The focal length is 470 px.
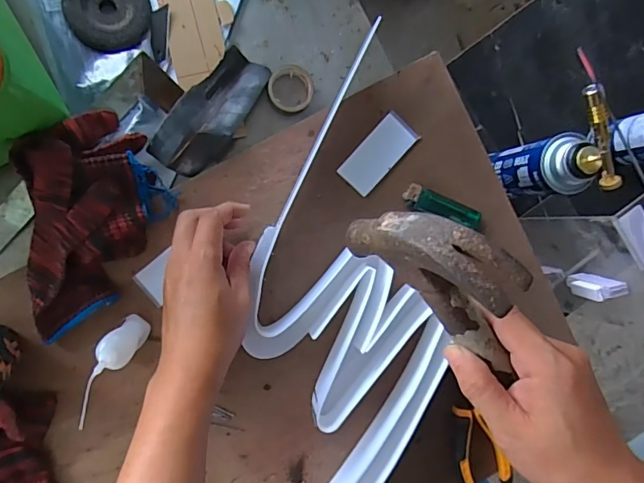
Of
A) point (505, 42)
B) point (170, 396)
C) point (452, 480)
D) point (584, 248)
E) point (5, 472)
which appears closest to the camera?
point (170, 396)

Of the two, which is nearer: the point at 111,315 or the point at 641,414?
the point at 111,315

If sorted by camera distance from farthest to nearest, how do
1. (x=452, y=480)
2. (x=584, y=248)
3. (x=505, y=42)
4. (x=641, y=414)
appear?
(x=641, y=414) > (x=505, y=42) > (x=584, y=248) > (x=452, y=480)

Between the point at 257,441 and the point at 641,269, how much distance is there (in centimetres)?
42.4

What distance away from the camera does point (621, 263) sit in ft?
1.71

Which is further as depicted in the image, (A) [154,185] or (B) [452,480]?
(B) [452,480]

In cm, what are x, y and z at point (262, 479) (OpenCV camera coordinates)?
(-6.1, 24.0, 46.3)

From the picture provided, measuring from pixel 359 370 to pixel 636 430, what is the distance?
137.1 cm

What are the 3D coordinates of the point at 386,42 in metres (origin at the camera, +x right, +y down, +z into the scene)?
(0.156, -0.491, 1.173)

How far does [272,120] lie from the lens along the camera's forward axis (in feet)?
1.55

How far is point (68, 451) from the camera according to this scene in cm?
42.8

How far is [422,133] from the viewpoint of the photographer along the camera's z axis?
472mm

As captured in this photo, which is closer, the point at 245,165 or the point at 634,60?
the point at 245,165

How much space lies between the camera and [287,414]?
1.527 feet

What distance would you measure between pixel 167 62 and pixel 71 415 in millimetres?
352

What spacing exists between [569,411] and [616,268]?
31.0cm

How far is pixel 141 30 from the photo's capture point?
43.4 cm

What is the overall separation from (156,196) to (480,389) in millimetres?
318

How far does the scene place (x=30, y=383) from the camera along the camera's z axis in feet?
1.34

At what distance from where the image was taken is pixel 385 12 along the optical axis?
1.16 m

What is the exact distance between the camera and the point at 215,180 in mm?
444

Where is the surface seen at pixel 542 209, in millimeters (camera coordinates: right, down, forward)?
(322, -46, 706)

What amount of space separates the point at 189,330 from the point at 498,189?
330 millimetres
